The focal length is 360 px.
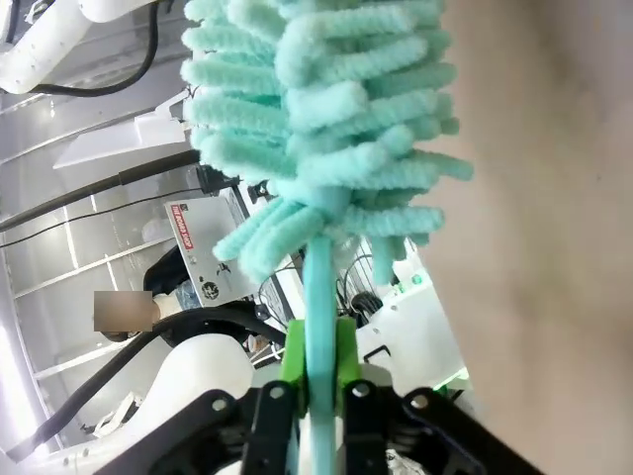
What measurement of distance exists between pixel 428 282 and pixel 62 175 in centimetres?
347.2

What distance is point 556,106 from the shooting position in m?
0.15

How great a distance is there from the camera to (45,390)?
233.0cm

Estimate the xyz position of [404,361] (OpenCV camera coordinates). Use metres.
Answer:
(0.104, 0.138, 0.400)

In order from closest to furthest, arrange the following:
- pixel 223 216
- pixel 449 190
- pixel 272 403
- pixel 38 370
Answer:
pixel 272 403
pixel 449 190
pixel 223 216
pixel 38 370

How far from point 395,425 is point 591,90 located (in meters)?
0.18

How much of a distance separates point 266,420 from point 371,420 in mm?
28

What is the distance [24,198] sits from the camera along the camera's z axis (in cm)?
249.4

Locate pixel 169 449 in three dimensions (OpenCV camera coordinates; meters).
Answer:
(-0.038, 0.053, 0.077)

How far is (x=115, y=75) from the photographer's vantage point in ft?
10.16

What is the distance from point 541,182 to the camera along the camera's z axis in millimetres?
178

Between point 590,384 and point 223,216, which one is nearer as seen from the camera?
point 590,384

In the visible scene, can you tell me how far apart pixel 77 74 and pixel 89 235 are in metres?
1.79

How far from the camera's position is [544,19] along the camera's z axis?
13.3cm

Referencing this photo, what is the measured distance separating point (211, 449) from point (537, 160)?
0.21 meters

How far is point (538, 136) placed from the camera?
0.17 m

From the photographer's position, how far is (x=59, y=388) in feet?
7.86

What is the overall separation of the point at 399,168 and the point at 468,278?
0.19 metres

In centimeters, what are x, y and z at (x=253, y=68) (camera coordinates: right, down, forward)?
(-1.9, -5.2, 9.6)

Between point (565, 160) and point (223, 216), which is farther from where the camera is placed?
point (223, 216)

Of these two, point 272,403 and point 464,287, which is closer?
point 272,403

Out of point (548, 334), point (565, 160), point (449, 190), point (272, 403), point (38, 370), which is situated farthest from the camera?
point (38, 370)

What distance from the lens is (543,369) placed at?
212 millimetres
